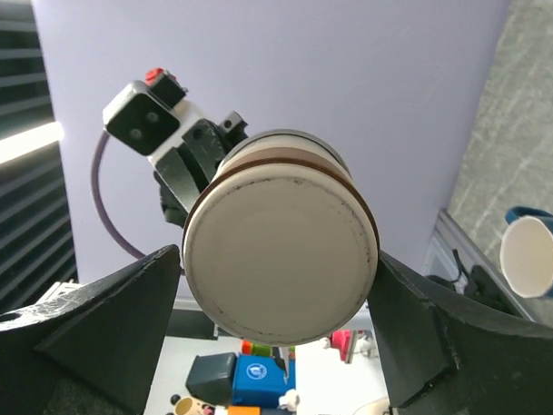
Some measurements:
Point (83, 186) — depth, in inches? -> 32.0 in
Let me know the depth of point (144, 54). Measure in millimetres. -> 690 mm
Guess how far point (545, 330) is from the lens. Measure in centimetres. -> 6.2 cm
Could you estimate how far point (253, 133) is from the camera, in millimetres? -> 743 mm
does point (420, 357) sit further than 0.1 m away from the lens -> no
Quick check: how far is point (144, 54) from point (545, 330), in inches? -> 30.1 in
